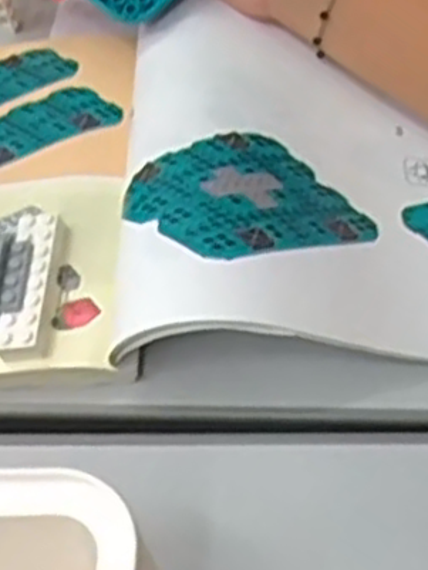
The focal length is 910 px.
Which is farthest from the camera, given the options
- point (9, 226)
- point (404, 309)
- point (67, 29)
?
point (67, 29)

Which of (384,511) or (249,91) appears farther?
(249,91)

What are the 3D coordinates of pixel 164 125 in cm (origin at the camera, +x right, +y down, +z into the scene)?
(-2.0, -6.7, 38.9)

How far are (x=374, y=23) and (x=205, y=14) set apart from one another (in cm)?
8.9

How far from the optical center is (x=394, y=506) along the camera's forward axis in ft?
1.031

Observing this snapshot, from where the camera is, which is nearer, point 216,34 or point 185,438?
point 185,438

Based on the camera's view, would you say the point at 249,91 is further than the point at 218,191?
Yes

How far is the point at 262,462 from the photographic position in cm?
32.8

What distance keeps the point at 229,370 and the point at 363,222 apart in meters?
0.083

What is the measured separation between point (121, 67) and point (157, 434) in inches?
7.56

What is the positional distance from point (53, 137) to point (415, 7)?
17.1 centimetres

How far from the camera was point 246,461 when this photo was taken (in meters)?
0.329

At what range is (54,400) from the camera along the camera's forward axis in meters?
0.353

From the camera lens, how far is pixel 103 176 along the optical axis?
1.312 feet

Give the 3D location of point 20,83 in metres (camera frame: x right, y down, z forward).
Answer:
(-0.092, -0.097, 0.448)

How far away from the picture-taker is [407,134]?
41.1cm

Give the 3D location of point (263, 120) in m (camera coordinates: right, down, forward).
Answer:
(0.021, -0.070, 0.389)

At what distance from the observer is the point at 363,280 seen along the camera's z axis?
0.351 m

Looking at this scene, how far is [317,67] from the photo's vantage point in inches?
16.78

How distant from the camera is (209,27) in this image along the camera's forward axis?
43.2cm

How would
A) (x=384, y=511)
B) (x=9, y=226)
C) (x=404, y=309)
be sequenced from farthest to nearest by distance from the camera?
(x=9, y=226), (x=404, y=309), (x=384, y=511)

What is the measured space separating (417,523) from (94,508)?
0.414 ft

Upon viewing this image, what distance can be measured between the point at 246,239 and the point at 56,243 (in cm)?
8.0
